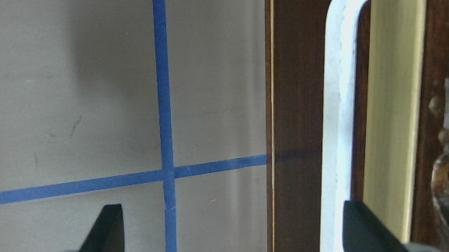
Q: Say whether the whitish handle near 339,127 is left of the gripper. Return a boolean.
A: False
